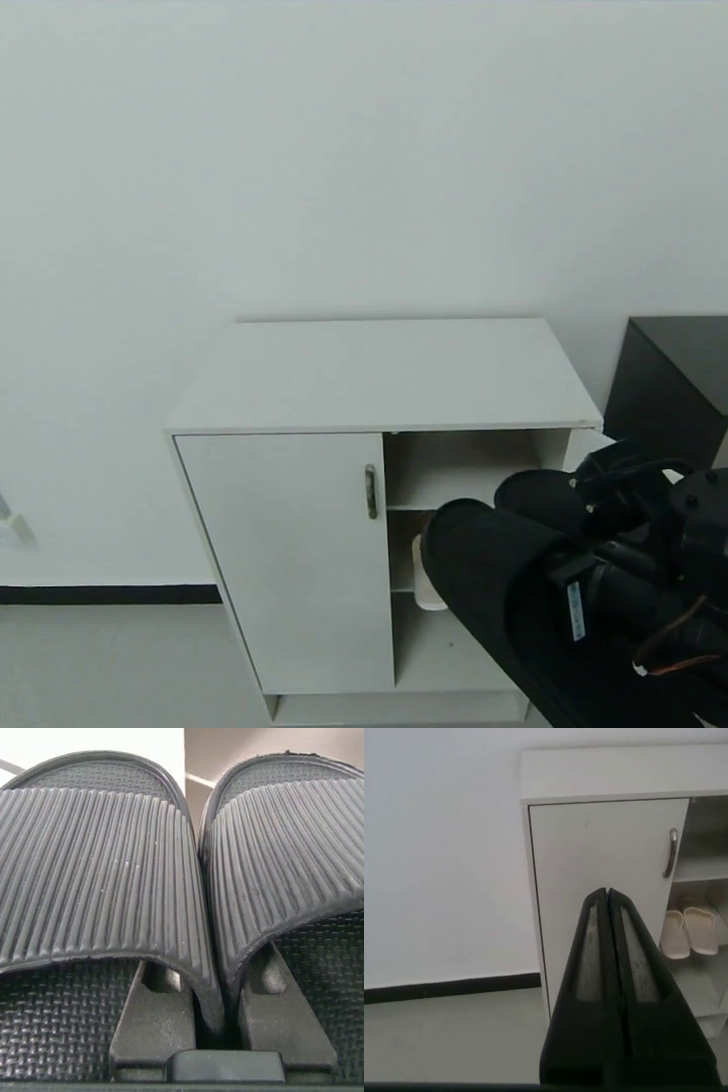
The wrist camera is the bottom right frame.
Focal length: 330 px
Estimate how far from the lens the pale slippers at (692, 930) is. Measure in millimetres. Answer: 733 mm
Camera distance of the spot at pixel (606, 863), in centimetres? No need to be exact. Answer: 48 cm
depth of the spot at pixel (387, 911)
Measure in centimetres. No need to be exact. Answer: 83 cm
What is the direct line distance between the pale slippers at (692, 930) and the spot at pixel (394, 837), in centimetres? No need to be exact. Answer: 68 cm
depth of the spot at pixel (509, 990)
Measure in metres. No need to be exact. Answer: 1.03 m
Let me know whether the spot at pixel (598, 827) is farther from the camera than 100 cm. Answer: no
